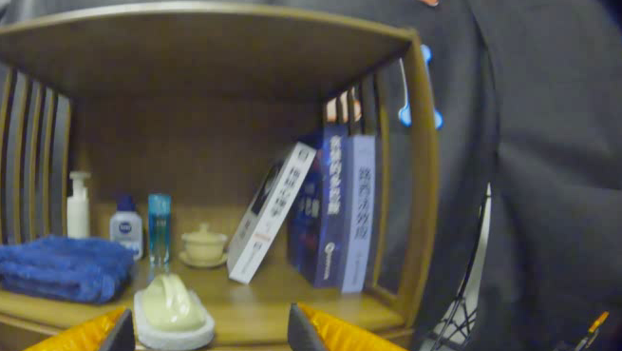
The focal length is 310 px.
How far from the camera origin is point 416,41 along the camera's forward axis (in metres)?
0.343

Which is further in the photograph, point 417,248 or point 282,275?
point 282,275

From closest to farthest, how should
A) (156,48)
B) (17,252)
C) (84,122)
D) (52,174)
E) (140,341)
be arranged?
(140,341) → (17,252) → (156,48) → (52,174) → (84,122)

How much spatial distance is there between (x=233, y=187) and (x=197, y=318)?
1.262 feet

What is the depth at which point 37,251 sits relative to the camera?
0.256m

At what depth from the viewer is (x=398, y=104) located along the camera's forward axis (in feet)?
2.609

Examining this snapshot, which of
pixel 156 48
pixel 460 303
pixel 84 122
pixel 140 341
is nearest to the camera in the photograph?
pixel 140 341

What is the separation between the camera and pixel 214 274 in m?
0.450

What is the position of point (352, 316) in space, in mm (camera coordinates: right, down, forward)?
(62, 190, 343)

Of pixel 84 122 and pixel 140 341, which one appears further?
pixel 84 122

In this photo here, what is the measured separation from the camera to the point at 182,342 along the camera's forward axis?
0.210 m

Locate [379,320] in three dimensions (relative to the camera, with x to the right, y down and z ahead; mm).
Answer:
(94, 190, 331)

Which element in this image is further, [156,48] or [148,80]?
[148,80]

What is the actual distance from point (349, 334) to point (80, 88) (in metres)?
0.580

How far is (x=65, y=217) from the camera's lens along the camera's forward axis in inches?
17.01

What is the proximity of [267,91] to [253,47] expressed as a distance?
194 mm

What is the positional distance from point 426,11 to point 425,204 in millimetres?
949

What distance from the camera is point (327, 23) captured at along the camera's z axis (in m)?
0.314

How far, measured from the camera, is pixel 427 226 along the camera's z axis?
327mm

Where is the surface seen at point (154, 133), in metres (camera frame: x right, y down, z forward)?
(-0.300, -0.099, 0.547)

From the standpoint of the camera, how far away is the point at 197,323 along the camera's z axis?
0.228 meters

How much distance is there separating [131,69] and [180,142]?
21.0 cm

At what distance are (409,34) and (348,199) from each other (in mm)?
268
